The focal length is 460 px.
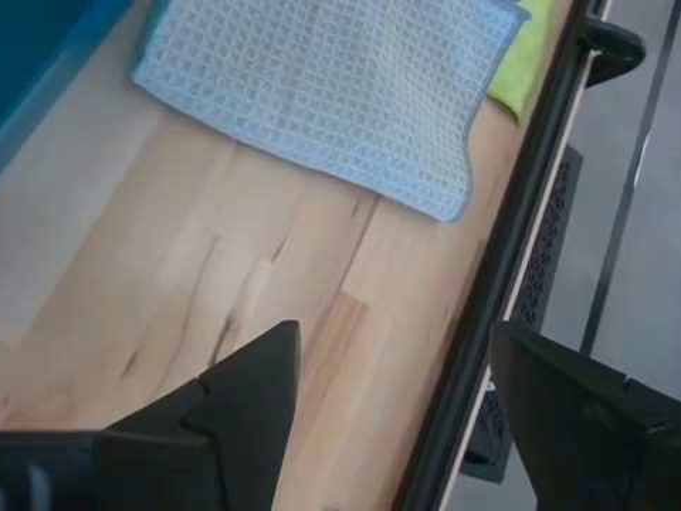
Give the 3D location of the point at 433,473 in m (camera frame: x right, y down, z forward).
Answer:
(0.059, 0.139, 0.290)

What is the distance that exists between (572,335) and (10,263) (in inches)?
73.10

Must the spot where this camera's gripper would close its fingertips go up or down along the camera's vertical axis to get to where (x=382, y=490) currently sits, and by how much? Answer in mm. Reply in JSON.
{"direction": "down", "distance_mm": 129}

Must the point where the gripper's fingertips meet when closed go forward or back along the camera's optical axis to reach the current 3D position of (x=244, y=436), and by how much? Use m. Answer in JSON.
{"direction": "back", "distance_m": 0.041}

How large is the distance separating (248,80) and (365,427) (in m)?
0.212

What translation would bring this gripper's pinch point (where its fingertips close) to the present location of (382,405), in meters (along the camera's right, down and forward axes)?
(0.012, 0.076, 0.182)

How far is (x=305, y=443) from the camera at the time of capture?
265 millimetres

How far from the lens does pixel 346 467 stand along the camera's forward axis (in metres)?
0.277

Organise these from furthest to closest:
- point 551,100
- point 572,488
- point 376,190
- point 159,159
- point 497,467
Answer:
point 497,467, point 551,100, point 376,190, point 159,159, point 572,488

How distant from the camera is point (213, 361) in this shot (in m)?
0.243

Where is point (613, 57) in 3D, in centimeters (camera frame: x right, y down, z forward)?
(23.7, -17.2, 38.8)

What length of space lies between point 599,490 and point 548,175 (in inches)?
12.49

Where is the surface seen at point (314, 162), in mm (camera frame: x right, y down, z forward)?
(-15, -53, 264)

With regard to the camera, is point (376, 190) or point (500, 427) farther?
point (500, 427)

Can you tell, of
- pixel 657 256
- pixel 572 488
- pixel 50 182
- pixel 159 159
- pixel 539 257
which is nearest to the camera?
pixel 572 488

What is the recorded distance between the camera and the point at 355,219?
0.287m

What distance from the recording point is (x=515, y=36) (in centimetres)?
32.7

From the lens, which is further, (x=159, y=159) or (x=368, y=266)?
(x=368, y=266)

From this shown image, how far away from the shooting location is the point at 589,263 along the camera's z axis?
1.786m

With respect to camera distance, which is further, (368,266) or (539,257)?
(539,257)

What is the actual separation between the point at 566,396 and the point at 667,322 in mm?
2480

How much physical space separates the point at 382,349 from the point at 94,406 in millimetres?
161

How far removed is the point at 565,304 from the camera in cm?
170.6

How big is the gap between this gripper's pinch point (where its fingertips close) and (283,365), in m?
0.033

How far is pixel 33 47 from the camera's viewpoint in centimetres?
21.1

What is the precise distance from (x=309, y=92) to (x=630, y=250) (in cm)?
210.9

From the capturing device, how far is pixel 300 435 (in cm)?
26.4
